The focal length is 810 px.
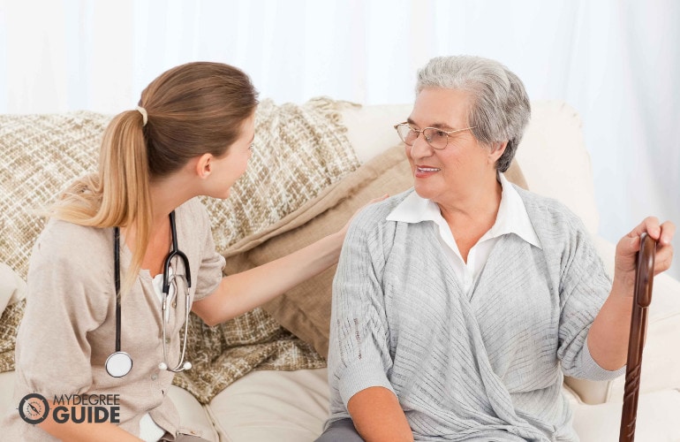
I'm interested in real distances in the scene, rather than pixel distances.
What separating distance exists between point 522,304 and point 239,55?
71.3 inches

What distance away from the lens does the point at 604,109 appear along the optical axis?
11.7 ft

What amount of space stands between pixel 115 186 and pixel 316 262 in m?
0.63

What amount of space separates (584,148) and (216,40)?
1.43 m

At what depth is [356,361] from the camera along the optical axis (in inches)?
66.6

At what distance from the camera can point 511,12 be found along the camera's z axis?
3342 mm

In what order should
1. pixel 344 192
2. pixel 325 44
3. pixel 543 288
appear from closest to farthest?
pixel 543 288 < pixel 344 192 < pixel 325 44

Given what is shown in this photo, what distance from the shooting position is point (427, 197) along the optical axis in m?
1.73

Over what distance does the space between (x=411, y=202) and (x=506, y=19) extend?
1780 mm

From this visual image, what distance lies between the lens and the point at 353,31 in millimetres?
3197

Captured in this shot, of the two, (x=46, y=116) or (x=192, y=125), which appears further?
(x=46, y=116)

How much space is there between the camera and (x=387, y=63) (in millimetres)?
3256

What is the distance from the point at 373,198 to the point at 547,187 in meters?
0.54

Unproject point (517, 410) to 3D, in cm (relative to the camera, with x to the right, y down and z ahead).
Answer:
(38, 40, 172)

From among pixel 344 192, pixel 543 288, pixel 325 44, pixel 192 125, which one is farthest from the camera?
pixel 325 44

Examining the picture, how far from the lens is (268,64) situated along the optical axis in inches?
124

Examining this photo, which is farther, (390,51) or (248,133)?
(390,51)

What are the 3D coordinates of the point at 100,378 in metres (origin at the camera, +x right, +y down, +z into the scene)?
(-0.45, 0.30, 1.52)

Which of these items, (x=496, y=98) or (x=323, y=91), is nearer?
(x=496, y=98)

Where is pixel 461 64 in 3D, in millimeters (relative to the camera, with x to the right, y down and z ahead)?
(258, -331, 1715)

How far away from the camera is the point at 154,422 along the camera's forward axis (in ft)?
5.34

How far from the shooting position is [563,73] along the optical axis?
348cm

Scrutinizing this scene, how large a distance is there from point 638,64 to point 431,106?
2.19m
